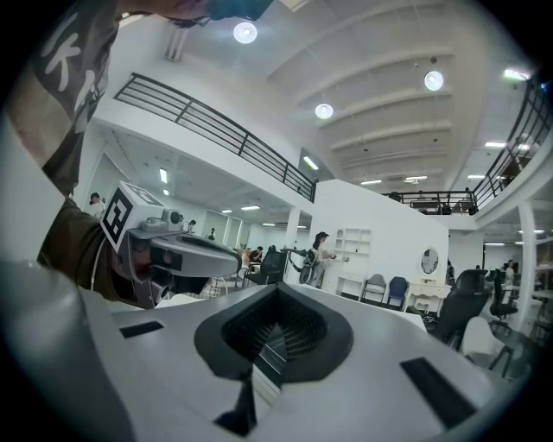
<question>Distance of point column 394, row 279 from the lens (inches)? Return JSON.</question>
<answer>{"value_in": 87}</answer>
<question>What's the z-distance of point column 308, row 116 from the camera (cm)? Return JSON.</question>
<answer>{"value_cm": 383}</answer>
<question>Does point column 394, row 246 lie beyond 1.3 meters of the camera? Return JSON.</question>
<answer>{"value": true}</answer>
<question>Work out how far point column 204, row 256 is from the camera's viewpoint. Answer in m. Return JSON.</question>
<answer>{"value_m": 0.12}</answer>
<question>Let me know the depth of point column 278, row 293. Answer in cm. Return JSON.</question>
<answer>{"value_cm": 10}</answer>
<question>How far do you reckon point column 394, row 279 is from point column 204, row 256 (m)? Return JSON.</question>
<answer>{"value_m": 3.66}</answer>
